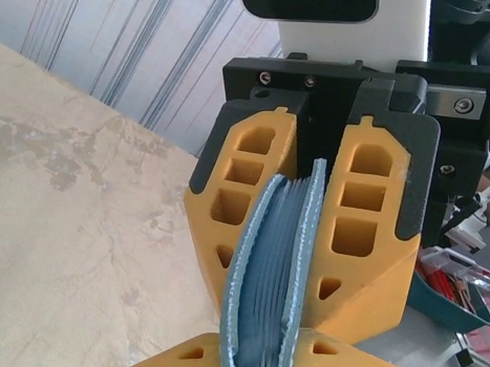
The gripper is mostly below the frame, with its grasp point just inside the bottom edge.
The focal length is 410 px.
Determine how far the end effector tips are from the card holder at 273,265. 23 millimeters.
